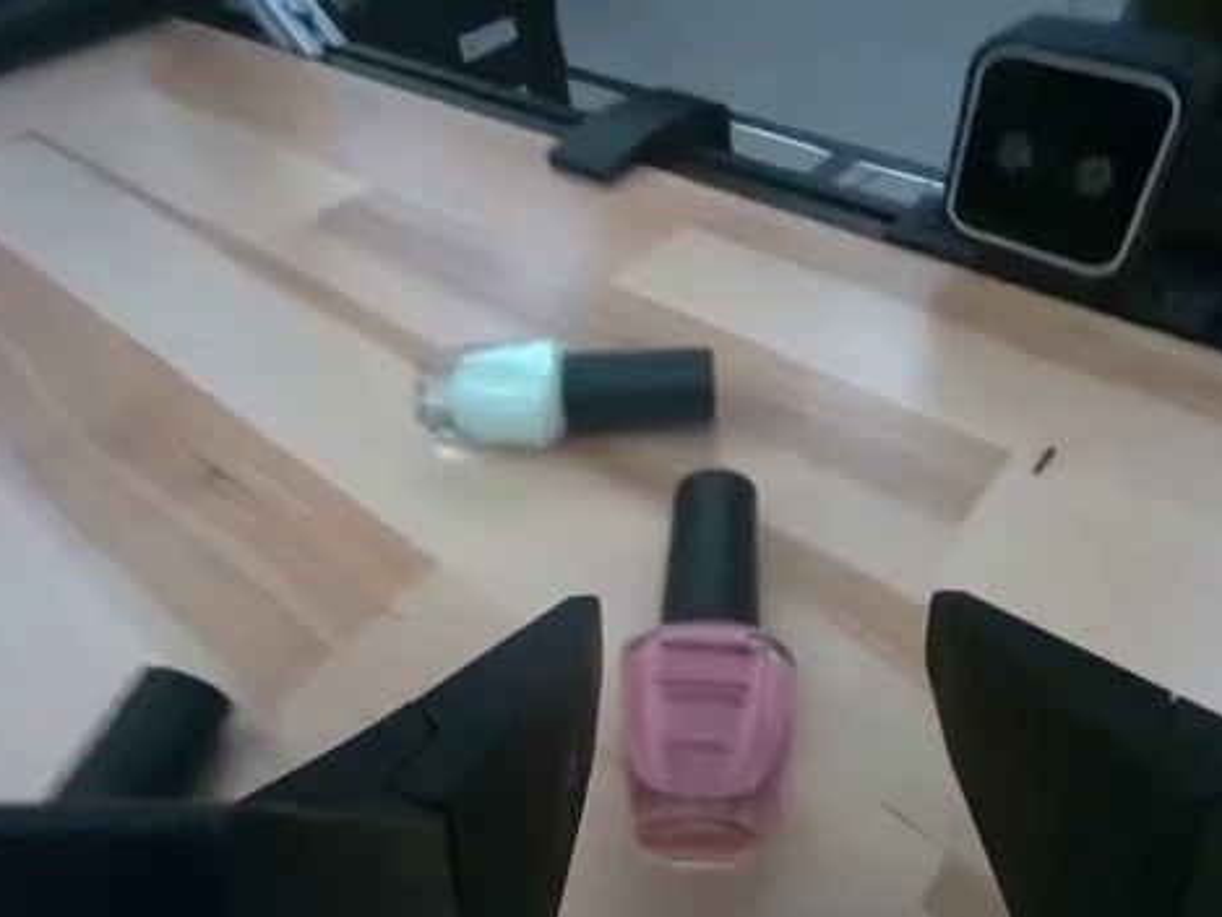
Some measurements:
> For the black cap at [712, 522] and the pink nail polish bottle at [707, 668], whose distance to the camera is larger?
black cap
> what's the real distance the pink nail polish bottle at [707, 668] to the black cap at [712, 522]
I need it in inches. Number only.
1.2
